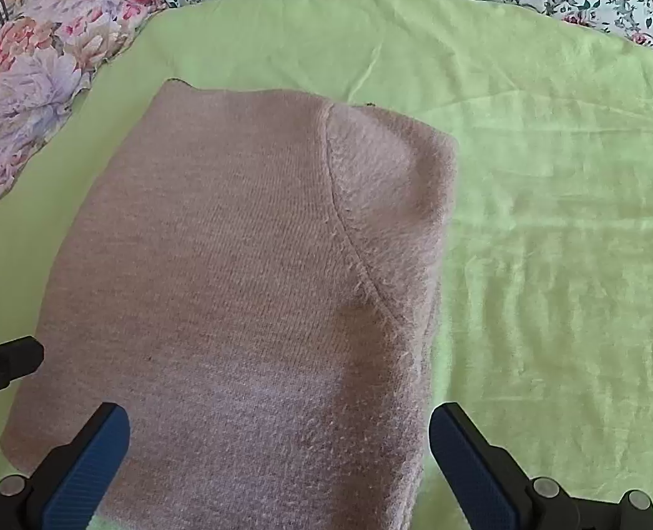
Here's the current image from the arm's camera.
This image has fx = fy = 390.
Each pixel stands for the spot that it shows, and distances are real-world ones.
d(the spot at (518, 31), the spot at (46, 161)): 56.1 cm.
point-to-point distance the spot at (205, 486)–the spot at (265, 242): 11.8 cm.
the spot at (205, 486) depth value: 14.0 cm.
the spot at (240, 371) depth value: 15.7 cm.
